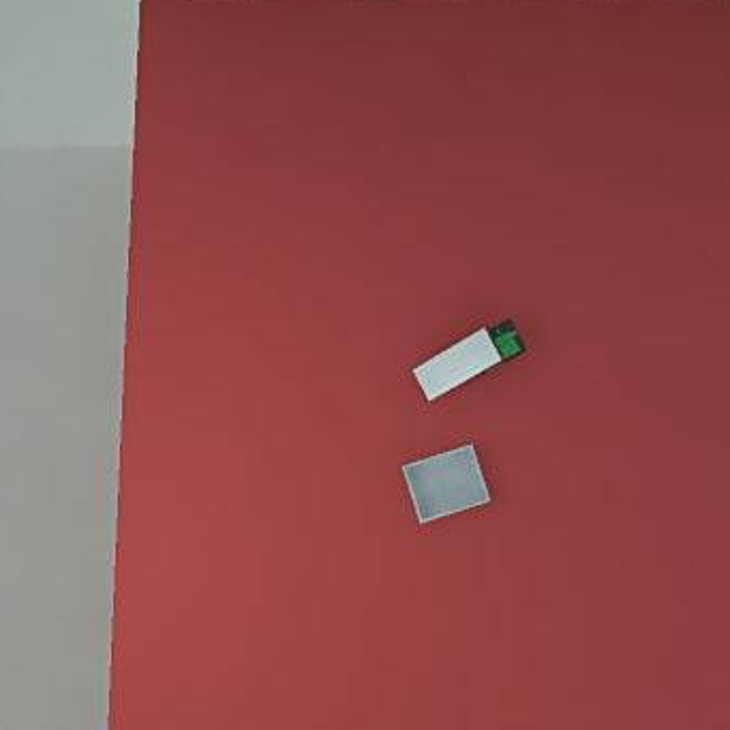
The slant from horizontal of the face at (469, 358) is 27°.
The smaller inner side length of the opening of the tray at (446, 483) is 0.065 m.
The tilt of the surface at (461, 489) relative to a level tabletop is 0°.
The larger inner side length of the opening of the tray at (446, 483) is 0.082 m.
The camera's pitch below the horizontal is 81°.
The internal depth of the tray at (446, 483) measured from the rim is 0.017 m.
